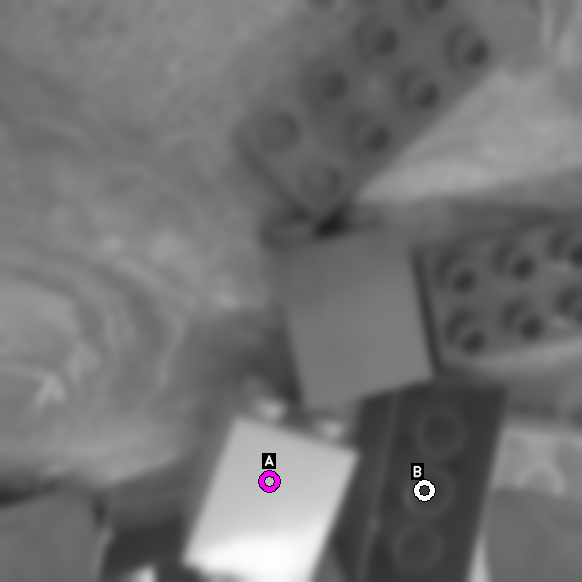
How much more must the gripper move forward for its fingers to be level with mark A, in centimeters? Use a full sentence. In the gripper's forward direction, the gap from the tips to mark A measures 4.9 centimetres.
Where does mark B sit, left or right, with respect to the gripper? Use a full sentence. The lateral correction needed for mark B is to the right.
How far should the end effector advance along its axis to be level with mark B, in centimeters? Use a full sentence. The forward offset of mark B from the gripper's fingertips along the gripper's axis is 6.4 centimetres.
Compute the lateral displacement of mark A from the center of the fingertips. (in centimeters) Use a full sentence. Taken left-right from the claw, mark A is located 0.4 centimetres left.
